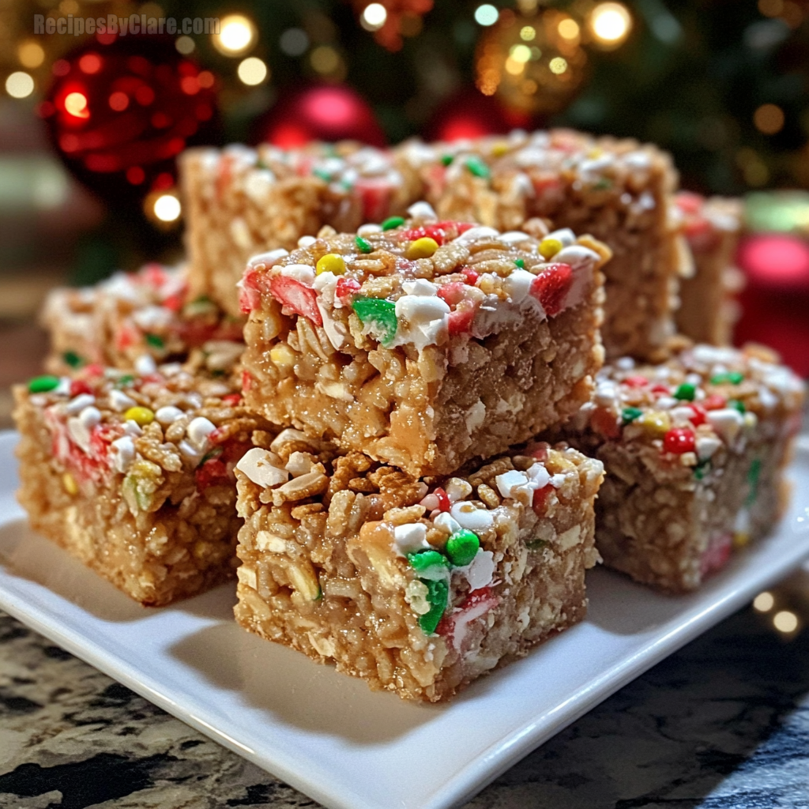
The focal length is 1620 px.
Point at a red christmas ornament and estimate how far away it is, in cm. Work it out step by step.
Location: (129, 114)
Edges: (51, 138), (214, 83)
Size in the image = sqrt((214 - 51)^2 + (138 - 83)^2) = 172 px
True size ≈ 7.9 cm
Depth = focal length * true size / size in the image = 1620 * 7.9 / 172 = 74.4 cm
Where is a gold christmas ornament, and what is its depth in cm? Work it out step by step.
Location: (532, 60)
Edges: (475, 65), (585, 56)
Size in the image = sqrt((585 - 475)^2 + (65 - 56)^2) = 110 px
True size ≈ 5.3 cm
Depth = focal length * true size / size in the image = 1620 * 5.3 / 110 = 78.1 cm
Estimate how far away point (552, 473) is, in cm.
54.7
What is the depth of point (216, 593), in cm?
59.4
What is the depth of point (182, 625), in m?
0.569
